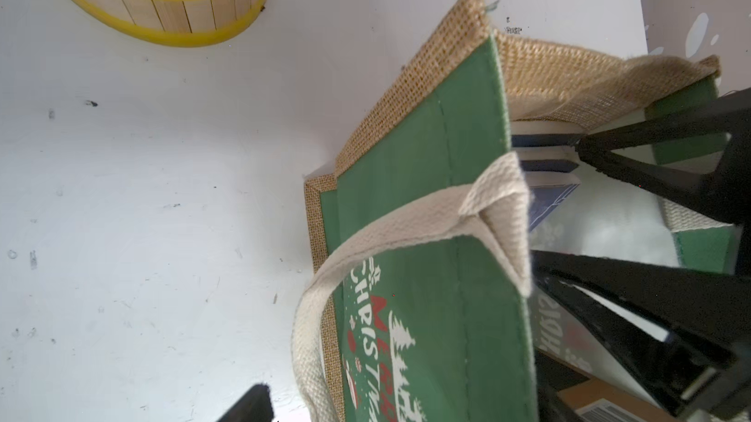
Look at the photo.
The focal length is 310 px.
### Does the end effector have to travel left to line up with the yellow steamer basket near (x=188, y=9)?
Yep

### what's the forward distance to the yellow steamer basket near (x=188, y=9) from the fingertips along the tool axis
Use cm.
Around 20.2 cm

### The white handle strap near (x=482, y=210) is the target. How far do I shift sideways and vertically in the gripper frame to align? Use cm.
Right by 2.4 cm; up by 5.2 cm

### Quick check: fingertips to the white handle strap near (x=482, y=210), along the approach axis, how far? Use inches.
Around 0.6 in

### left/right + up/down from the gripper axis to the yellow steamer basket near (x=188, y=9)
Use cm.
Left by 15.0 cm; up by 11.6 cm

